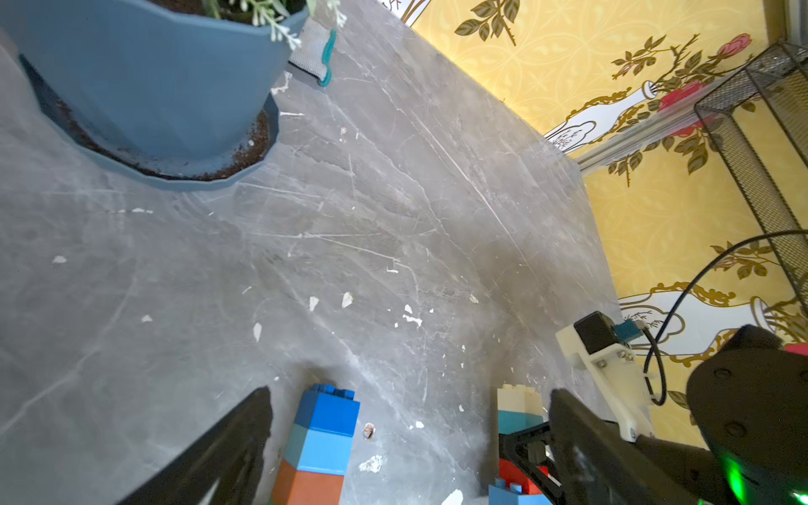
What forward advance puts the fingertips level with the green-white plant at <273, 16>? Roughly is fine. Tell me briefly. 9cm along the approach axis.
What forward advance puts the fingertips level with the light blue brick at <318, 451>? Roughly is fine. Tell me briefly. 4cm along the approach axis.
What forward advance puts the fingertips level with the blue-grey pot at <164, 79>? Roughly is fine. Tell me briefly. 8cm along the approach axis.
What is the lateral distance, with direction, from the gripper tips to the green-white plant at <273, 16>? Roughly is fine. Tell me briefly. Looks like 6cm to the left.
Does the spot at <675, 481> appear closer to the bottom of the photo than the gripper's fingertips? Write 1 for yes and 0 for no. 1.
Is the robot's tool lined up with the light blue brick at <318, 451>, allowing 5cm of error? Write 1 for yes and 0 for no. 0
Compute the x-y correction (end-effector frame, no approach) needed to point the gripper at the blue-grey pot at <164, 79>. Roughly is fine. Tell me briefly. Just 11cm to the left and 9cm up.
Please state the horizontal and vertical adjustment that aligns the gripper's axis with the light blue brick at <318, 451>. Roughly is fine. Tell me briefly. The gripper should go 5cm to the left and 9cm down.
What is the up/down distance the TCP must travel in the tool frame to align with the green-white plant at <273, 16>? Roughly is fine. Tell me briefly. 12cm up.
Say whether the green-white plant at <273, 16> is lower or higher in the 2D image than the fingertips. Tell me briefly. The green-white plant at <273, 16> is higher in the 2D image.
